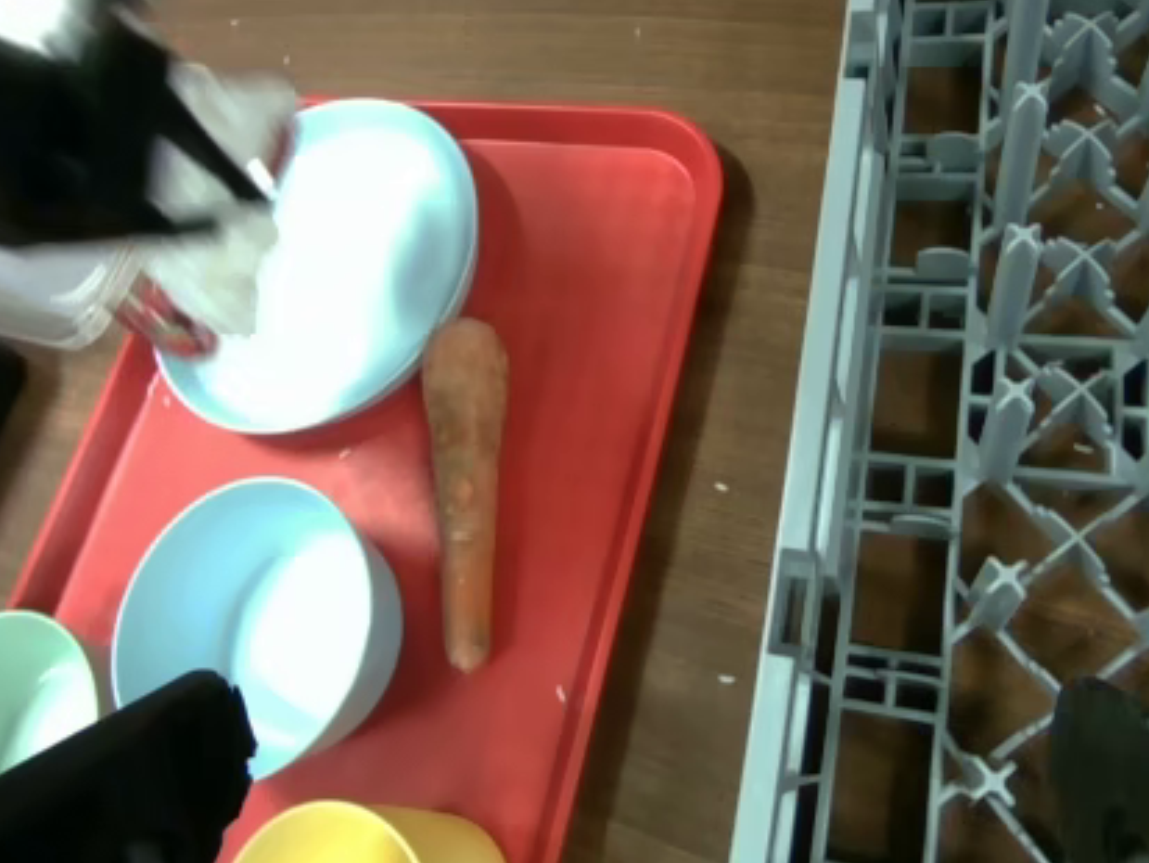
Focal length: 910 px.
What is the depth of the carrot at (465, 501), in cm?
37.1
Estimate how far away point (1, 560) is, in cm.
45.8
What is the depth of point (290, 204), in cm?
48.1
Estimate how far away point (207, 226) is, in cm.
34.7
